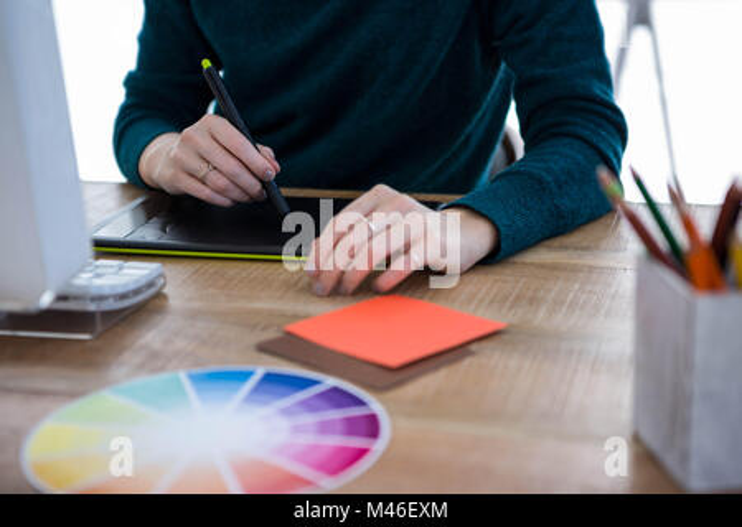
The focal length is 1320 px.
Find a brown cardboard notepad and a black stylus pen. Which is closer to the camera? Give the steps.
Brown cardboard notepad: at (355, 364), depth ≈ 83.0 cm
Black stylus pen: at (241, 129), depth ≈ 115.1 cm
Comparison: 83.0 < 115.1
Closer: brown cardboard notepad
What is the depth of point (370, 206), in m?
1.034
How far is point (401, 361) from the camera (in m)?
0.827
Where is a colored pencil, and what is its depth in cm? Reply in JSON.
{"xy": [698, 252], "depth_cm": 66.7}
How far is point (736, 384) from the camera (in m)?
0.668
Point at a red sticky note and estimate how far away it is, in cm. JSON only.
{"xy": [393, 330], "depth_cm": 88.0}
